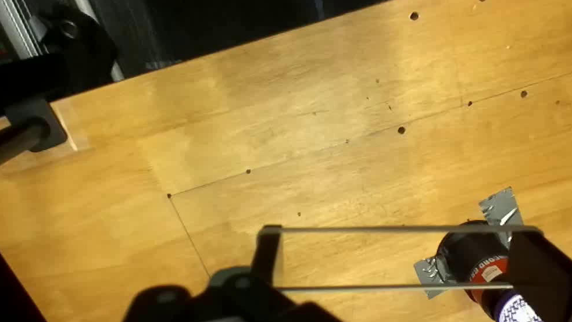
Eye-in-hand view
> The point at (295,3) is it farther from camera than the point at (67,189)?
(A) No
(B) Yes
(B)
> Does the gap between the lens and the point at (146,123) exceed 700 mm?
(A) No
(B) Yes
(A)
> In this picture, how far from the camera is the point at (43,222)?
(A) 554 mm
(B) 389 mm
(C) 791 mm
(A)
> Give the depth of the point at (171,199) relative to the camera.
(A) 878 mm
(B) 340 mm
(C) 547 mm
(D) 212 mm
(C)
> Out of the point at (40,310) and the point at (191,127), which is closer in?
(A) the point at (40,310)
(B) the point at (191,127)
(B)
